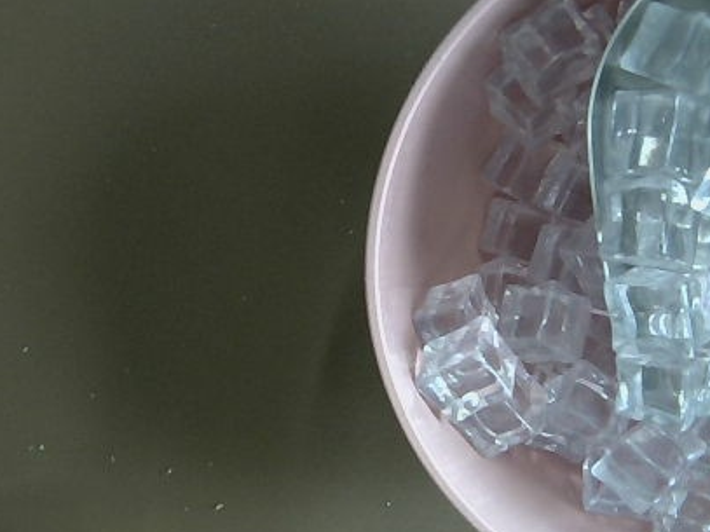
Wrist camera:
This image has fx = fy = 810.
what depth is the point at (239, 259) at
(1) 0.55 meters
(2) 0.19 meters
(3) 0.32 meters
(4) 0.11 meters
-> 3
What's the distance to the point at (471, 192) from the camera position?
(1) 0.12 meters
(2) 0.19 meters
(3) 0.29 meters
-> 3
Let me know the depth of the point at (269, 114).
(1) 0.17 meters
(2) 0.32 meters
(3) 0.60 meters
-> 2
Depth of the point at (419, 21) from the viewer?
(1) 0.18 meters
(2) 0.31 meters
-> 2
